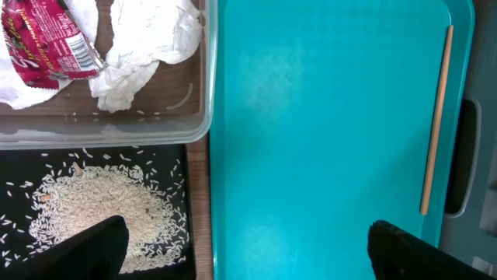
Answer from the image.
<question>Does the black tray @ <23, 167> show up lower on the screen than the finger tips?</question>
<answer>No.</answer>
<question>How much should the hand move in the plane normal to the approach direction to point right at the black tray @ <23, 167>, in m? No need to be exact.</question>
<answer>Left by 0.24 m and down by 0.07 m.</answer>
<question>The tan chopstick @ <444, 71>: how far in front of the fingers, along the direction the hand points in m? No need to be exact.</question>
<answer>0.24 m.</answer>
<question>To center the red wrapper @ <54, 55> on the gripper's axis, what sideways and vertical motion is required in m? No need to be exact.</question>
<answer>Left by 0.17 m and up by 0.04 m.</answer>
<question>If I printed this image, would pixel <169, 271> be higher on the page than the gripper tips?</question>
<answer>No.</answer>
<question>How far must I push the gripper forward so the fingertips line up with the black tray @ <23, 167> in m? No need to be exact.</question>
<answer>0.15 m.</answer>
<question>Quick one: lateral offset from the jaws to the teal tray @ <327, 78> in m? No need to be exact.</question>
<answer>Right by 0.09 m.</answer>
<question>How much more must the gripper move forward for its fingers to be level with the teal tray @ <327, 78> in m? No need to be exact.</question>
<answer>0.22 m.</answer>
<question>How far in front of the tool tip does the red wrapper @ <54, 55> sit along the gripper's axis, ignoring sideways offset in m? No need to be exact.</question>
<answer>0.16 m.</answer>
